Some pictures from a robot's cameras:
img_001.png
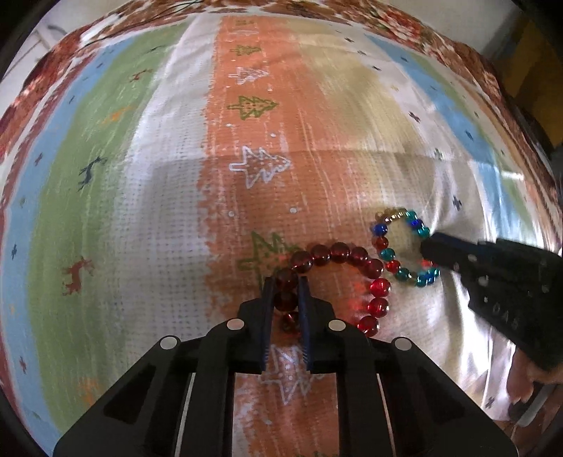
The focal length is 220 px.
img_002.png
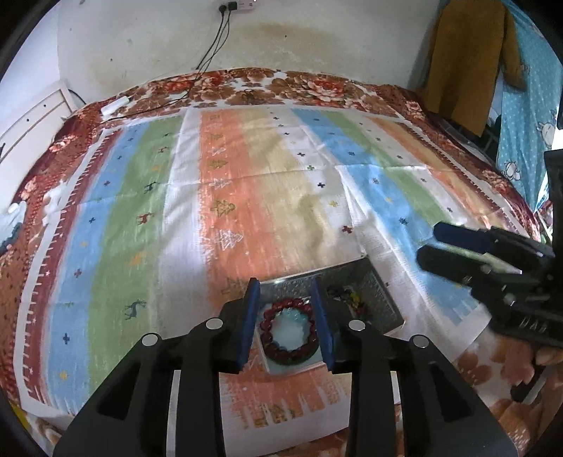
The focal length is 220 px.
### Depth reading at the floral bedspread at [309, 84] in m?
0.839 m

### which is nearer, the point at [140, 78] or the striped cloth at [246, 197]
the striped cloth at [246, 197]

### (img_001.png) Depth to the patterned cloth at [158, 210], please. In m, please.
0.121 m

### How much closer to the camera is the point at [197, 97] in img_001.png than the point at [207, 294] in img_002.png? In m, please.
0.087 m

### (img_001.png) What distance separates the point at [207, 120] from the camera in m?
0.154 m

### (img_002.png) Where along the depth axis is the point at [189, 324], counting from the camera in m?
0.218 m

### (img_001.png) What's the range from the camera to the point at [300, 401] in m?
0.097 m

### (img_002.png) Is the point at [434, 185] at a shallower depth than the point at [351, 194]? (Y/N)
N

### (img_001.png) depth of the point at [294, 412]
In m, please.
0.094 m

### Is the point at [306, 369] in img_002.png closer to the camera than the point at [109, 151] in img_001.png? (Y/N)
N

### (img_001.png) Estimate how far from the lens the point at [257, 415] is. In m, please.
0.090 m

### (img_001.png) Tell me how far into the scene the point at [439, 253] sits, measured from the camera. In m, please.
0.126 m

